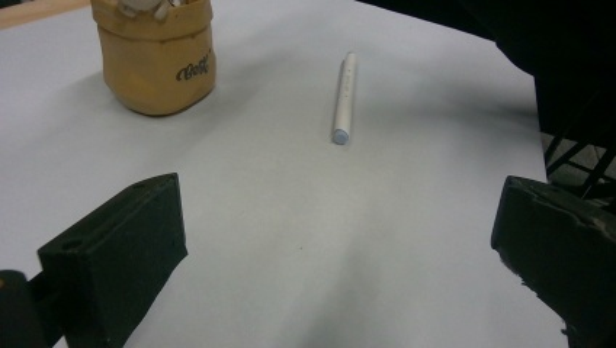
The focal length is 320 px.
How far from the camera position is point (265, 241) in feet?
0.60

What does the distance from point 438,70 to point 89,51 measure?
1.193ft

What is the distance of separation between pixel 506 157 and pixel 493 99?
9.9cm

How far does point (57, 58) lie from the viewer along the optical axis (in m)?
0.28

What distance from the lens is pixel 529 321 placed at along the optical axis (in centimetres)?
16.9

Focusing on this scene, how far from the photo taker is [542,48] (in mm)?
255

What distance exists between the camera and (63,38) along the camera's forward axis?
0.998 feet

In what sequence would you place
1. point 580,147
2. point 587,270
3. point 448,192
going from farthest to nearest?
point 580,147, point 448,192, point 587,270

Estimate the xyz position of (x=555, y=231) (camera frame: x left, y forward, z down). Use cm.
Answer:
(-5.5, 6.9, 1.3)

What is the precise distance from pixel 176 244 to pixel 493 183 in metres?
0.24

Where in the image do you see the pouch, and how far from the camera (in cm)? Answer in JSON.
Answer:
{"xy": [156, 61], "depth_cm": 21.1}

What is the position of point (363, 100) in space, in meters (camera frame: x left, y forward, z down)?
(-0.053, 0.298, -0.070)

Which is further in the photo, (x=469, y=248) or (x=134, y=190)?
(x=469, y=248)

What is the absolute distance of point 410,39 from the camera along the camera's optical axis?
0.42 m

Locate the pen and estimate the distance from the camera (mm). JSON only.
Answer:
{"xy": [345, 99], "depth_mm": 276}

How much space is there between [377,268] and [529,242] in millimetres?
111

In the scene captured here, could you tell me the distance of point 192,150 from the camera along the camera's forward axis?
22.4cm

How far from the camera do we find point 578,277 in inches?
2.56

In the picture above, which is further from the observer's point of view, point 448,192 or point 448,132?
point 448,132
